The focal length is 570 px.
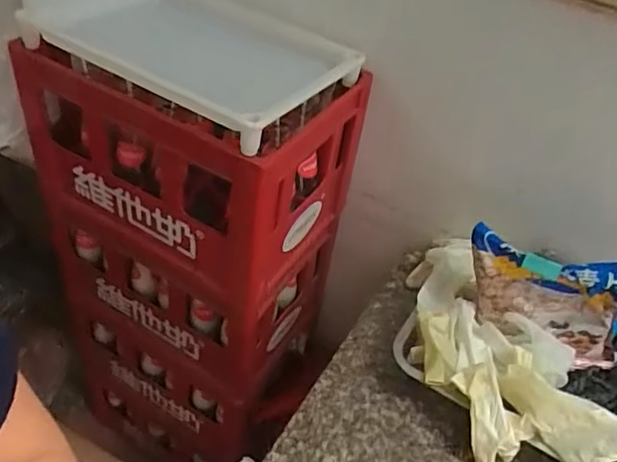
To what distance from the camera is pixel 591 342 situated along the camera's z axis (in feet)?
2.338

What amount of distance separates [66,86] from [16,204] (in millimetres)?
434

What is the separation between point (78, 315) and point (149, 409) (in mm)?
265

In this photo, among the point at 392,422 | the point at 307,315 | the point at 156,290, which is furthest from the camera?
the point at 307,315

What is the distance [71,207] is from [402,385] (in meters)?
0.581

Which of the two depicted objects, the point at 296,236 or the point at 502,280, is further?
the point at 296,236

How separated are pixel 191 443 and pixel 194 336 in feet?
1.348

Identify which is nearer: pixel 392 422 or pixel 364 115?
pixel 392 422

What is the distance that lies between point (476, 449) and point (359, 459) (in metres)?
0.136

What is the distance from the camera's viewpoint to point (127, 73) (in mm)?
663

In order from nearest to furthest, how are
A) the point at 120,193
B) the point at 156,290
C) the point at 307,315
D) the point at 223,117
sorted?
1. the point at 223,117
2. the point at 120,193
3. the point at 156,290
4. the point at 307,315

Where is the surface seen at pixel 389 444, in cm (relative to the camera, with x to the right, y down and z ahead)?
(9.6, 25.4, 68.5)

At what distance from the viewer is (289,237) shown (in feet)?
2.658

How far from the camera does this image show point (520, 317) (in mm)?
714

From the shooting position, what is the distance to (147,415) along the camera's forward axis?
4.132ft

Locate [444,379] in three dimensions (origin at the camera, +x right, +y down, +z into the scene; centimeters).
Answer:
(16.1, 17.7, 68.7)

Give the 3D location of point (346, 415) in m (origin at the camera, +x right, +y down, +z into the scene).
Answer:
(0.047, 0.226, 0.702)

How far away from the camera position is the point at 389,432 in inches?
27.41

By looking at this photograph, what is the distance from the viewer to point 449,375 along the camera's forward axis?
689 mm

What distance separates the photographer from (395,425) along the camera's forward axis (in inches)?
27.68

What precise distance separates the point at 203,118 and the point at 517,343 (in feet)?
1.549

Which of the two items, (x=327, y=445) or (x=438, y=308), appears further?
(x=438, y=308)

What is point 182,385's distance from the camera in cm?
109.5
